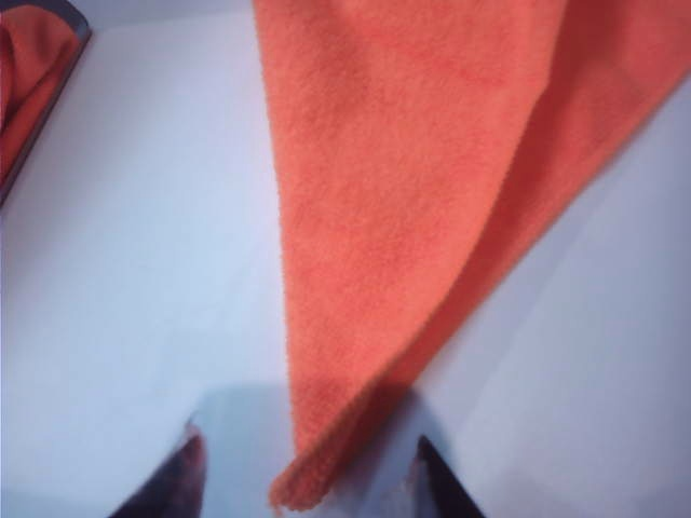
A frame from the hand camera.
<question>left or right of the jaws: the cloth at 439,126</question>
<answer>right</answer>
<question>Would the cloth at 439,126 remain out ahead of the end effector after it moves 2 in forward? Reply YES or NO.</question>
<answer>YES</answer>
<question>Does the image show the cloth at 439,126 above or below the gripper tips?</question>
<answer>above</answer>
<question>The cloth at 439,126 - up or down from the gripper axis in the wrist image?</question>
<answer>up</answer>
